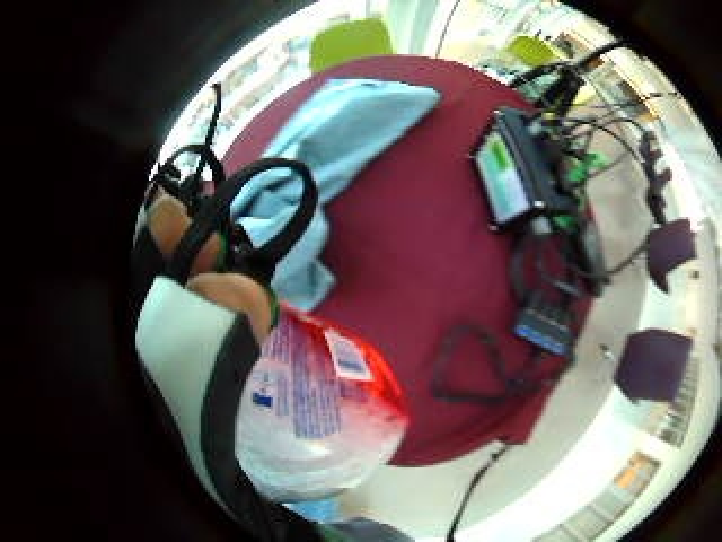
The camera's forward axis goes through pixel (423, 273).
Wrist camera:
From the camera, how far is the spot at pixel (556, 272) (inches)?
10
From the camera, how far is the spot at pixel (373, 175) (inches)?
9
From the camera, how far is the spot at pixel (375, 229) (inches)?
9
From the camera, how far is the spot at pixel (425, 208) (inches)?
9
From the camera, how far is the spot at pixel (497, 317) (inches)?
9
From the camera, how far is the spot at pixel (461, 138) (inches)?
10
